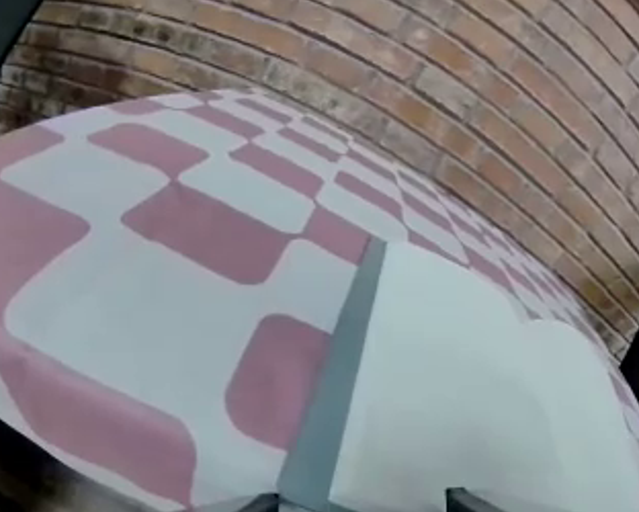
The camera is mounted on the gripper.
Prompt: Is the spot at 209,414 nearer the camera than the spot at 324,252 is?
Response: Yes.

Prompt: How far back from the lens is the spot at 445,357?
Response: 15.4 centimeters.

Prompt: How far away from the viewer does the spot at 541,195 sit?
Response: 55.6 centimeters.

Prompt: Give me the range from the camera to the spot at 191,433.
Response: 8.3 centimeters.

